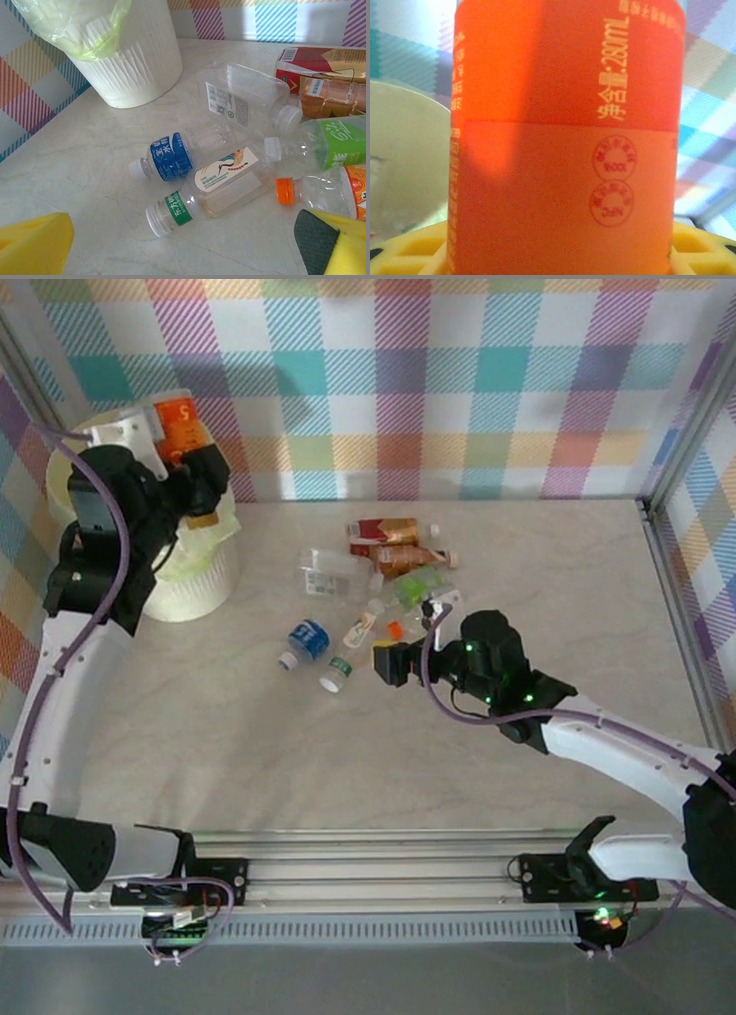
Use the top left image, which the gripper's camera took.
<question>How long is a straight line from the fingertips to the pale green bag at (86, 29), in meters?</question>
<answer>0.369 m</answer>
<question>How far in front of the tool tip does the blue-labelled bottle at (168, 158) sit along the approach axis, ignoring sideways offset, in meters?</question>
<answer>0.196 m</answer>
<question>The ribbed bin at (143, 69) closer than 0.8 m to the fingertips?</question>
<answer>yep</answer>
